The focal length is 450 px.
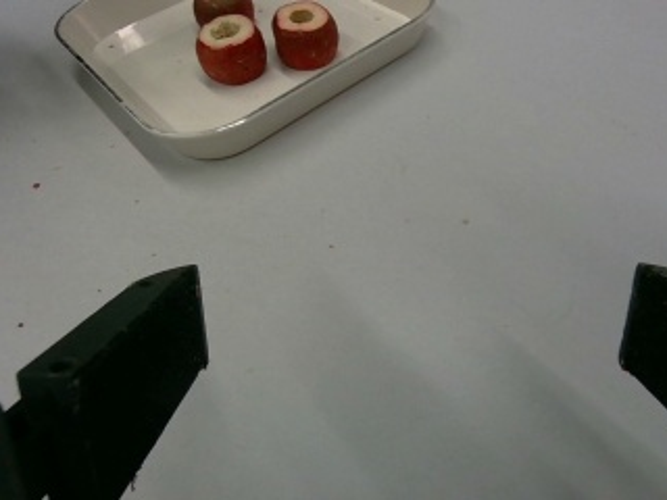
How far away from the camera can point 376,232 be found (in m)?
0.15

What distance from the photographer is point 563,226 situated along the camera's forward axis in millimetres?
145

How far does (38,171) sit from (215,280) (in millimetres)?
105

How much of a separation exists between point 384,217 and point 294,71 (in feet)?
0.32

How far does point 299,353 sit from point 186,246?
6.0 cm

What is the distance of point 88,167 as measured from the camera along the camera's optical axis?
19.6cm

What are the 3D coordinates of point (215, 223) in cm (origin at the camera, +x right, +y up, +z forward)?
(-4.2, 0.9, 16.8)

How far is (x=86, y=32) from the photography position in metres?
0.25

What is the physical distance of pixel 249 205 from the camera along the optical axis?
0.17 meters

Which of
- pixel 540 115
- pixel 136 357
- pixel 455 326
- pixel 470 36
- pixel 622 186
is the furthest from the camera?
pixel 470 36

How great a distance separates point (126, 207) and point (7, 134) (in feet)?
0.29

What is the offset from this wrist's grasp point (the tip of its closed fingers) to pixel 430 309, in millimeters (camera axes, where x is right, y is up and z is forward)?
(11, -11, 23)

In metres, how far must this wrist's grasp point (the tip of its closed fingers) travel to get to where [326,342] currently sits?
0.04

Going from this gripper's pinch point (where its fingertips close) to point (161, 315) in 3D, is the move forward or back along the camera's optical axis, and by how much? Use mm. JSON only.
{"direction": "back", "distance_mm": 33}

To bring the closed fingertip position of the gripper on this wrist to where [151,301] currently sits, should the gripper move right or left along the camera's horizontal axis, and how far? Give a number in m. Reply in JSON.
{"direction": "left", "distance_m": 0.048}

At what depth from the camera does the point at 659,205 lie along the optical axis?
0.472 feet

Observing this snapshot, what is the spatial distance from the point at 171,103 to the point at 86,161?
0.04 m

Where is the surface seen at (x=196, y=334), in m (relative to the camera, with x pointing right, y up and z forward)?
(-0.027, -0.017, 0.091)

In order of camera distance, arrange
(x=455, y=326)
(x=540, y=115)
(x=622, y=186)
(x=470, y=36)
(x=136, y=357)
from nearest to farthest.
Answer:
(x=136, y=357), (x=455, y=326), (x=622, y=186), (x=540, y=115), (x=470, y=36)

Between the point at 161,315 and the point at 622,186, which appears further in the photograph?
the point at 622,186

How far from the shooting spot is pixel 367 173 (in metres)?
0.17

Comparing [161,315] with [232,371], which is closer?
[161,315]

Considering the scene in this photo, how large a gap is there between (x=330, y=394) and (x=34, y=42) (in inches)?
10.63

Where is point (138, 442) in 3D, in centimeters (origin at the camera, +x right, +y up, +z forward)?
(-2.9, -2.9, 7.1)

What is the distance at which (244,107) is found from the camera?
201 mm

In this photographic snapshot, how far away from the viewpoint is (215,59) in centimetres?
20.0

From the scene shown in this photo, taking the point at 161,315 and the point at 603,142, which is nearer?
the point at 161,315
